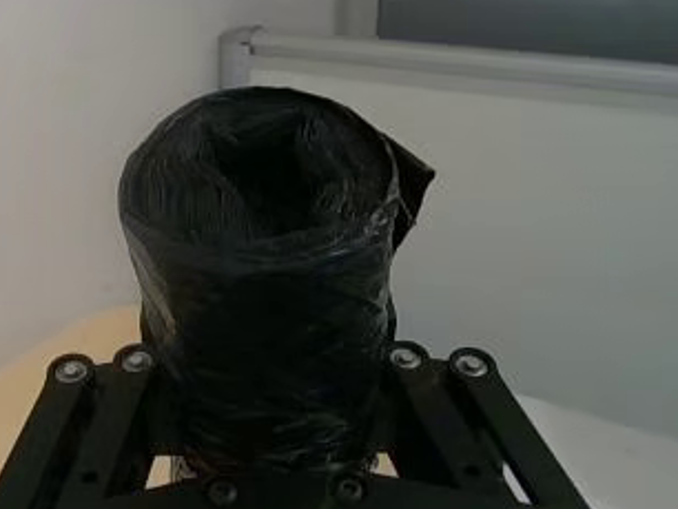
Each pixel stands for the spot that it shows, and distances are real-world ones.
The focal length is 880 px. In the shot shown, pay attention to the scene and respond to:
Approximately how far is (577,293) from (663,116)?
0.528 feet

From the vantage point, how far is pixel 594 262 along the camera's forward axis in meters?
0.738

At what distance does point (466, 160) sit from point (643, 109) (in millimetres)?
138

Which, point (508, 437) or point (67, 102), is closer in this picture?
point (508, 437)

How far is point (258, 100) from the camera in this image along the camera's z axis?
15.1 centimetres

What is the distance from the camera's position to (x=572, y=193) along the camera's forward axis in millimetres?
721

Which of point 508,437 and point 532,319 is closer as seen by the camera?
point 508,437

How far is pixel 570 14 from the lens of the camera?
1009mm

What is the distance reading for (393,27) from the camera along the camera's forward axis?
42.19 inches

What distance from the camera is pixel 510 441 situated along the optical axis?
0.148 metres

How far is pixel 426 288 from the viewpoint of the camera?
2.593 feet

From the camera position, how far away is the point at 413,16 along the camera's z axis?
3.478 ft

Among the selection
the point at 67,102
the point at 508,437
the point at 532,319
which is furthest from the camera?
the point at 532,319

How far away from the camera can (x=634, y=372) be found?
30.02 inches

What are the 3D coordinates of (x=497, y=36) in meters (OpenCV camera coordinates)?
(0.184, -0.257, 1.041)

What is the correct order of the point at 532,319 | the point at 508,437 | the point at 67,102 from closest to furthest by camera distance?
the point at 508,437
the point at 67,102
the point at 532,319

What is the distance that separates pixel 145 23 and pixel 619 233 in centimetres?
40.8

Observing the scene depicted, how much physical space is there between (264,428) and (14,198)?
1.496 feet

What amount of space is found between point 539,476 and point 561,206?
60.8cm

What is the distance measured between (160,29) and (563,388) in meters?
0.458

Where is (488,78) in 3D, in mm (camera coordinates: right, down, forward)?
(116, -139, 697)

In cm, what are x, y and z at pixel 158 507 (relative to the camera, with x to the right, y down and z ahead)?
(-2.5, 3.5, 11.8)
